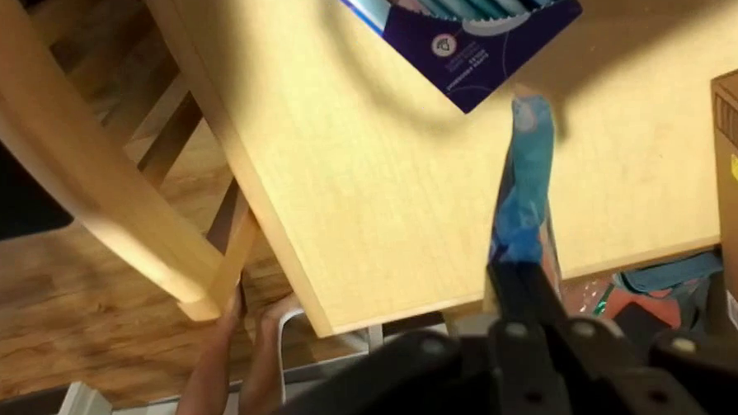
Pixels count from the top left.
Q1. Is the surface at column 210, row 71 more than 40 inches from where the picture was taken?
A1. Nope.

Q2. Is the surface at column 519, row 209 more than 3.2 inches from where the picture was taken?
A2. Yep.

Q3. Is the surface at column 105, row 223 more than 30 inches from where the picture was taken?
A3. Nope.

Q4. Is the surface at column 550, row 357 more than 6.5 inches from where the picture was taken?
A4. Nope.

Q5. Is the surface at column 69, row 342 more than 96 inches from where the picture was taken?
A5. Nope.

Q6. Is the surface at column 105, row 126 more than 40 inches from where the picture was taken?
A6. Nope.

